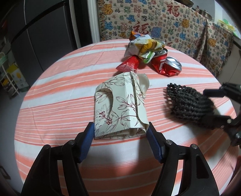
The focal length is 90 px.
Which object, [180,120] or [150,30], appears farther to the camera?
[150,30]

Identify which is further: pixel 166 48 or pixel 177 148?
pixel 166 48

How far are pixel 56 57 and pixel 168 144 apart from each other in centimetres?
84.0

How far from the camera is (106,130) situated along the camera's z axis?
0.329 feet

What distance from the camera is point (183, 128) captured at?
11.0 centimetres

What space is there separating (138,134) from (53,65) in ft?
1.043

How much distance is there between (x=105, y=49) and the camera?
0.903 feet

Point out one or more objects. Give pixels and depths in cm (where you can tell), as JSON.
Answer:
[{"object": "flattened floral paper carton", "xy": [119, 105], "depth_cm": 10.7}, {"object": "orange-and-white striped cloth", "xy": [60, 93], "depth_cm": 15.6}, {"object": "black foam net sleeve", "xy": [189, 102]}, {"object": "crushed red can", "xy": [167, 65], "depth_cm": 17.8}]

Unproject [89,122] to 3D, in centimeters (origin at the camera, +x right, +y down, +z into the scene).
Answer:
(-3.7, 3.0, 11.1)

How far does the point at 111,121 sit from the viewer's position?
0.103m

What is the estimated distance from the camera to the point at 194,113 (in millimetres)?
96

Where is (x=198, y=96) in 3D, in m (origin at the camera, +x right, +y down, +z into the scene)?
(0.122, -0.002, 0.103)

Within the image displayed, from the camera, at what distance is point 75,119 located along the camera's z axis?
124mm

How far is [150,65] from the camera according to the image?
20.8 cm

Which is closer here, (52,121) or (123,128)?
(123,128)

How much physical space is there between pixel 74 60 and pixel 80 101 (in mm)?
164

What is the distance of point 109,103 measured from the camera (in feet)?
0.404

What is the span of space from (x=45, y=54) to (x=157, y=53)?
84.1cm
